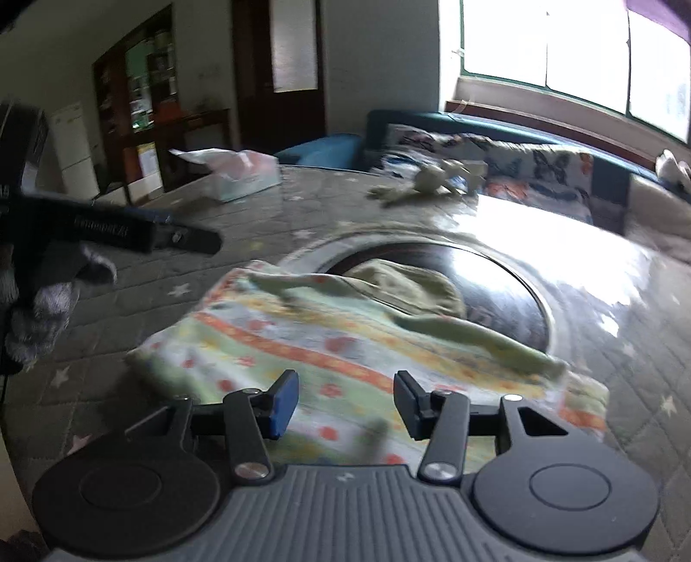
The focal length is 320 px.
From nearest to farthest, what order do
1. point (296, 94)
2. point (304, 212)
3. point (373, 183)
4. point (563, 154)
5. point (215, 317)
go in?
point (215, 317) < point (304, 212) < point (373, 183) < point (563, 154) < point (296, 94)

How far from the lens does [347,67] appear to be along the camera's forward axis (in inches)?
65.92

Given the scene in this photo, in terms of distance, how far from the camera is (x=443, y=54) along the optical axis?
143.9 cm

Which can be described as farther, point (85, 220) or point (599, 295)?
point (599, 295)

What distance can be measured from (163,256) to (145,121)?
4391 mm

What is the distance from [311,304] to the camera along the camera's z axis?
252 millimetres

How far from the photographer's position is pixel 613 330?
23.4 centimetres

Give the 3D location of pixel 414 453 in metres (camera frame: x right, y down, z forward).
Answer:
(0.035, 0.079, 0.148)

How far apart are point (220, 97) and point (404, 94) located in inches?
63.16

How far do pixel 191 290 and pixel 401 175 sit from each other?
1.375 meters

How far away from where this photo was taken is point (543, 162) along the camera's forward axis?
1281 mm

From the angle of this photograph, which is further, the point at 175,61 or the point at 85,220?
the point at 175,61

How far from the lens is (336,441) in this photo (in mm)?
151

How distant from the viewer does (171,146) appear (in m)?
2.514

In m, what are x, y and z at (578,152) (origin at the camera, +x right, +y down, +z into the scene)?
(1.197, -0.752, 1.195)

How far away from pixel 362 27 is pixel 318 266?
200.5 cm

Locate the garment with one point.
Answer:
(324,346)

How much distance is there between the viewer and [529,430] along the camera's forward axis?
7.0 centimetres
